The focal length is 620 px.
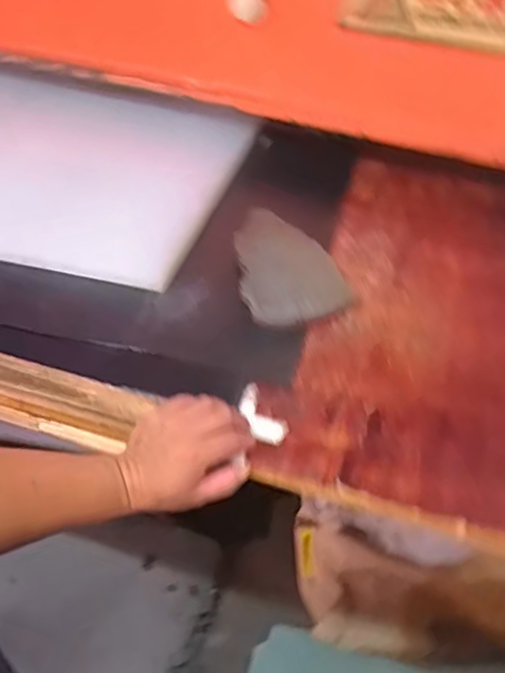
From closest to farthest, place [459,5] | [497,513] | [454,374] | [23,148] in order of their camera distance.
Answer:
[497,513] < [454,374] < [459,5] < [23,148]

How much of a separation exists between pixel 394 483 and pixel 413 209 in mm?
468

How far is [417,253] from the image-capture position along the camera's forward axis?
0.812 meters

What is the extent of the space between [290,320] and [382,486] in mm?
208

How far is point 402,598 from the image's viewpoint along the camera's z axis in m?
1.298

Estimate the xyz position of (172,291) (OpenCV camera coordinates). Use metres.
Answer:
(-0.091, -0.052, 0.718)

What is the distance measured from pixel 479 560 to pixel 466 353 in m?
0.782

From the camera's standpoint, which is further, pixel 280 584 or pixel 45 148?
pixel 280 584

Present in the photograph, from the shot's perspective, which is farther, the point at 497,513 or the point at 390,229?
the point at 390,229

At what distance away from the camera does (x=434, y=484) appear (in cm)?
54.6

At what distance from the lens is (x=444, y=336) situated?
2.301 ft

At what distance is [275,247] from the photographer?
72.0cm

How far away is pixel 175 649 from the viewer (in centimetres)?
129.8

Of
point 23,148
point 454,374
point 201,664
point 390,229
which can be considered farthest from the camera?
point 201,664

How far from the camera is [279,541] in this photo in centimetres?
162.7

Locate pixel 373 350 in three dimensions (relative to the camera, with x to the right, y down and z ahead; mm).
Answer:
(135, 15, 688)

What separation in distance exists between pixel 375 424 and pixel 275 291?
0.591ft

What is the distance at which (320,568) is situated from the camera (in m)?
1.317

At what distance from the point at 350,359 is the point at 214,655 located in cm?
89.9

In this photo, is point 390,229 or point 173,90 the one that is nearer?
point 390,229

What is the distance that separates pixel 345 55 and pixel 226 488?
0.668m

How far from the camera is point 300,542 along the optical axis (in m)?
1.361

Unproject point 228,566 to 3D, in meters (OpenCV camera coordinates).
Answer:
(-0.059, 0.585, 1.637)
